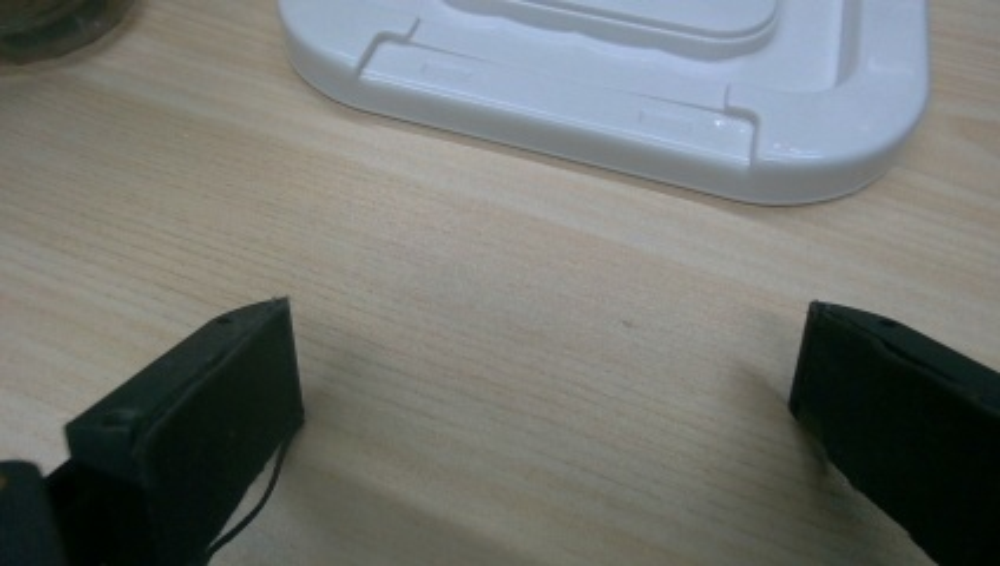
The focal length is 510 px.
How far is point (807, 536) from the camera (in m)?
0.09
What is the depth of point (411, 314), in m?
0.10
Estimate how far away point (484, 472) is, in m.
0.09
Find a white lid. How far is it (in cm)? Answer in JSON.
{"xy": [708, 130], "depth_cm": 11.4}
